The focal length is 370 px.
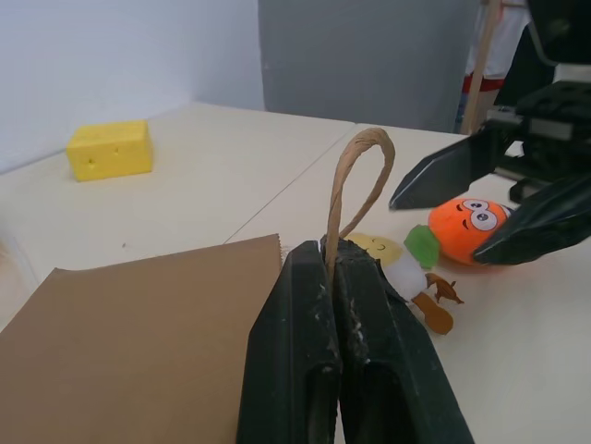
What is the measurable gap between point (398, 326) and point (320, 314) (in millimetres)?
13

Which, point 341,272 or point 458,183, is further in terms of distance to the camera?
point 458,183

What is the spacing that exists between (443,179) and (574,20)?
8.2 centimetres

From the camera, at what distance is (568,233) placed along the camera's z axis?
0.134m

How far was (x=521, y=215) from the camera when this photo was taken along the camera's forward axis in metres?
0.136

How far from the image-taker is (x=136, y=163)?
53.8 cm

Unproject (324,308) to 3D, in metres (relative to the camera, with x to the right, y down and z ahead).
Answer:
(0.005, 0.015, 0.065)

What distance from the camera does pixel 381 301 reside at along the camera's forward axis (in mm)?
66

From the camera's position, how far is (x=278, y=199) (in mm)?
470

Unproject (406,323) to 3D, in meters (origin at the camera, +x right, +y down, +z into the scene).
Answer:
(0.019, 0.018, 0.064)

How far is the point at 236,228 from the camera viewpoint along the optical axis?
41.7cm

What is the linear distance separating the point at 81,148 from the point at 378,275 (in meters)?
0.545

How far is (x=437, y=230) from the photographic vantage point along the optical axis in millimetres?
344

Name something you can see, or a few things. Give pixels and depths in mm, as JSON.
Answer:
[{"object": "carrot toy", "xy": [467, 227], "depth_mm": 328}]

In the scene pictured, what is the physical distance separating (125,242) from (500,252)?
1.218ft

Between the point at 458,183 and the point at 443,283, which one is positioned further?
the point at 443,283

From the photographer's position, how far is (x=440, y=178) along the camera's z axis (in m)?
0.184

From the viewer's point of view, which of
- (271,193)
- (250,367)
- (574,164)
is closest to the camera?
(250,367)
